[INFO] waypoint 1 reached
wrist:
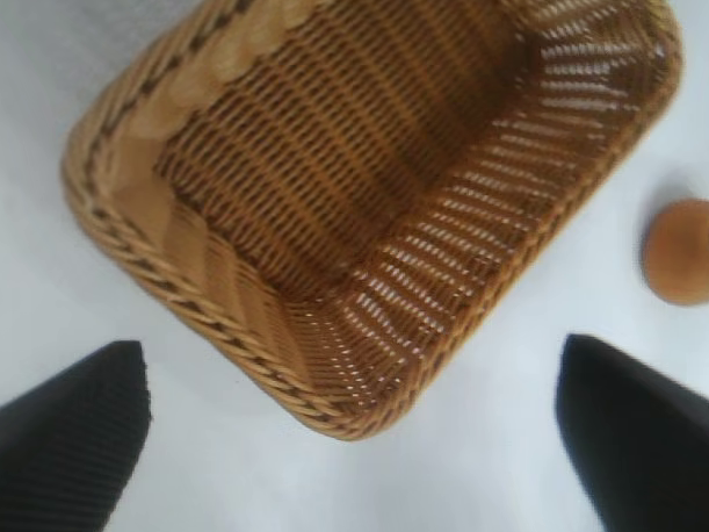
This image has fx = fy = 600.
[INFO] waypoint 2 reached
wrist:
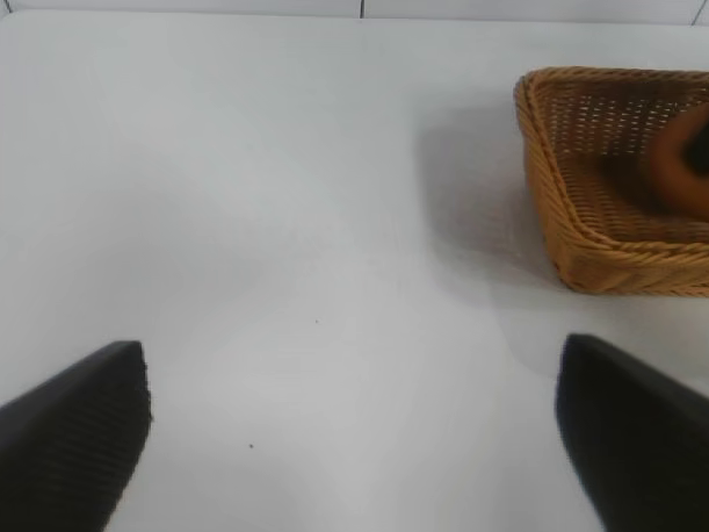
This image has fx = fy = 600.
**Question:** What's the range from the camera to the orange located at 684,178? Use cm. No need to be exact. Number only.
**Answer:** 44

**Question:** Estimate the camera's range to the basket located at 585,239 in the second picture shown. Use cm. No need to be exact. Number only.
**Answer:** 37

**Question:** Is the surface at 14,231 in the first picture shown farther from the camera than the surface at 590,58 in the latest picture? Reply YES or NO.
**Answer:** NO.

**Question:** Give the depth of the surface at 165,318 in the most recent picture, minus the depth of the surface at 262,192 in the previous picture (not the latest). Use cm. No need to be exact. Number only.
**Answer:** 10

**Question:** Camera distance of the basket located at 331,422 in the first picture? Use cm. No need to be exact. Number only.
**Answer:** 27

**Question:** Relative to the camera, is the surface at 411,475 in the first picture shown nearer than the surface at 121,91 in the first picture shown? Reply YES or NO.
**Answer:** NO.

